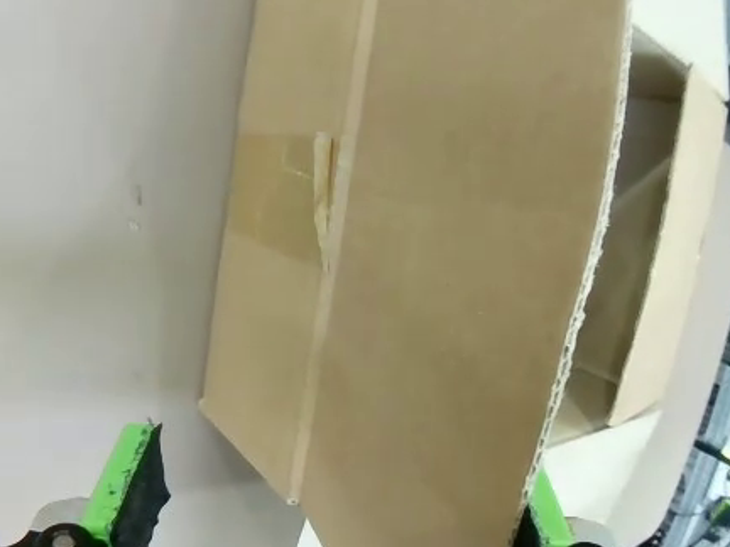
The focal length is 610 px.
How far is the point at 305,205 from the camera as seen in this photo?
236mm

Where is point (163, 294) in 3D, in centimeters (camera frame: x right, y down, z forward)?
(-10.2, 1.0, 29.8)

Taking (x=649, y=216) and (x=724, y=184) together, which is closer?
(x=649, y=216)

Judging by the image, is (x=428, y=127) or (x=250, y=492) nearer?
(x=428, y=127)

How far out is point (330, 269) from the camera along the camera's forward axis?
0.715 ft

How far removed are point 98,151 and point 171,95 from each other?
45mm

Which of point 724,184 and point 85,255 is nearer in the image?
point 85,255

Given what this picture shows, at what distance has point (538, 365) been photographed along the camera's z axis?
0.407ft

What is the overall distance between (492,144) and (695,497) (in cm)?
178.4

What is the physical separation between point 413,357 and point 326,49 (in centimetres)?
12.8

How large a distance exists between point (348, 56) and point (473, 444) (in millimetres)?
143

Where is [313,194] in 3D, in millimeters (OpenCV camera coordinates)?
(-19, -30, 231)

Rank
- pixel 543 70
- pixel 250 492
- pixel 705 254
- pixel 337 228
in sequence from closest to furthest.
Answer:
pixel 543 70 < pixel 337 228 < pixel 250 492 < pixel 705 254

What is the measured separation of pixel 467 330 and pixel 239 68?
210 millimetres

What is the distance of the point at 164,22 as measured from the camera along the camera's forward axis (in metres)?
0.27

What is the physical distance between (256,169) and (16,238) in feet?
0.38

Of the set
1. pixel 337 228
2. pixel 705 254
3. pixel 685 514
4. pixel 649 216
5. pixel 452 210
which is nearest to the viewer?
pixel 452 210

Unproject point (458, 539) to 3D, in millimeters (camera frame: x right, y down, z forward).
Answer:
(24, 64, 139)

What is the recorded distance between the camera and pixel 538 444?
12.2 centimetres

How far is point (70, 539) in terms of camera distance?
8.8 centimetres

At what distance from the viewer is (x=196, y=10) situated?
0.27 meters

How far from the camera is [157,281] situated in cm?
29.5

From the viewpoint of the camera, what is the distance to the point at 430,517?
149 mm
